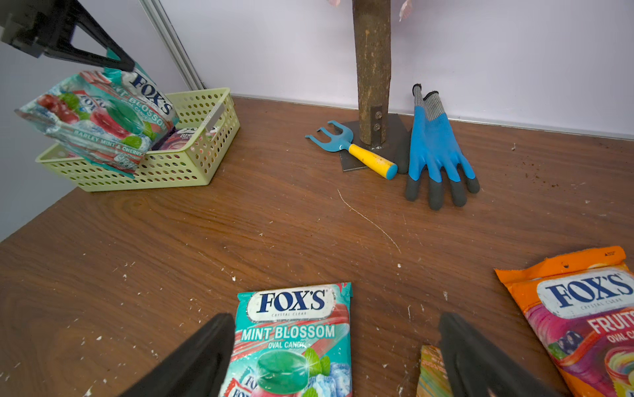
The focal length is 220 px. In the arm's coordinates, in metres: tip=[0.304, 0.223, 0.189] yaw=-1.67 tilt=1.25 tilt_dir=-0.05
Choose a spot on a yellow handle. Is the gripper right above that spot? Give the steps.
Yellow handle: at (381, 166)
Spot straight below the gripper: (351, 385)
Gap right in the image ≈ 0.069 m
Gap up in the image ≈ 0.260 m
Image right, in the arm's axes = (cos(yaw), sin(yaw)) = (cos(-1.67), sin(-1.67)) = (-0.099, -0.995)
Image up, in the arm's axes = (-sin(yaw), cos(yaw)) = (0.995, -0.099)
Move = gap right * image right + gap up * image up = 0.069 * (-0.099, -0.995) + 0.260 * (0.995, -0.099) = (0.252, -0.094) m
Goal = tip + move = (0.304, 0.223) + (0.252, -0.094) = (0.556, 0.129) m
Length of the move = sqrt(0.252^2 + (-0.094)^2) = 0.269 m
Lined up (within 0.02 m)? 0.269 >= 0.02, so no
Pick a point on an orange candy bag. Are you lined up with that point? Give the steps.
Orange candy bag: at (573, 294)
Spot straight below the gripper: (351, 385)
Gap right in the image ≈ 0.230 m
Gap up in the image ≈ 0.066 m
Image right, in the arm's axes = (cos(yaw), sin(yaw)) = (cos(-1.67), sin(-1.67)) = (-0.099, -0.995)
Image up, in the arm's axes = (-sin(yaw), cos(yaw)) = (0.995, -0.099)
Move = gap right * image right + gap up * image up = 0.230 * (-0.099, -0.995) + 0.066 * (0.995, -0.099) = (0.043, -0.235) m
Goal = tip + move = (0.304, 0.223) + (0.043, -0.235) = (0.347, -0.012) m
Length of the move = sqrt(0.043^2 + (-0.235)^2) = 0.239 m
Lined up (within 0.02 m)? 0.239 >= 0.02, so no
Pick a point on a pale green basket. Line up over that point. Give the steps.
Pale green basket: at (188, 166)
Spot straight below the gripper: (351, 385)
Gap right in the image ≈ -0.266 m
Gap up in the image ≈ 0.282 m
Image right, in the arm's axes = (cos(yaw), sin(yaw)) = (cos(-1.67), sin(-1.67)) = (-0.099, -0.995)
Image up, in the arm's axes = (-sin(yaw), cos(yaw)) = (0.995, -0.099)
Move = gap right * image right + gap up * image up = -0.266 * (-0.099, -0.995) + 0.282 * (0.995, -0.099) = (0.307, 0.237) m
Goal = tip + move = (0.304, 0.223) + (0.307, 0.237) = (0.611, 0.460) m
Length of the move = sqrt(0.307^2 + 0.237^2) = 0.388 m
Already lined up (within 0.02 m)? 0.388 >= 0.02, so no
